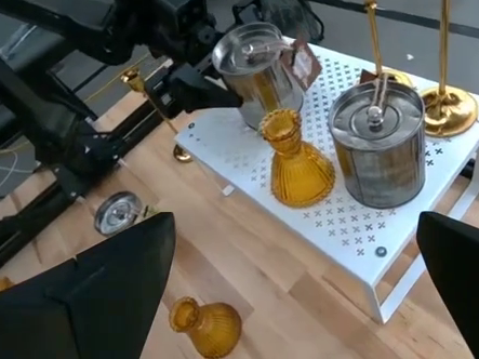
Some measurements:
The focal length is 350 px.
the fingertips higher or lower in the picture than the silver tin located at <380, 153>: Lower.
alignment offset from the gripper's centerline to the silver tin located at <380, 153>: Right by 73 millimetres, then down by 29 millimetres.
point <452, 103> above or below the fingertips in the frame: Above.
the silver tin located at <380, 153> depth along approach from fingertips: 157 millimetres.
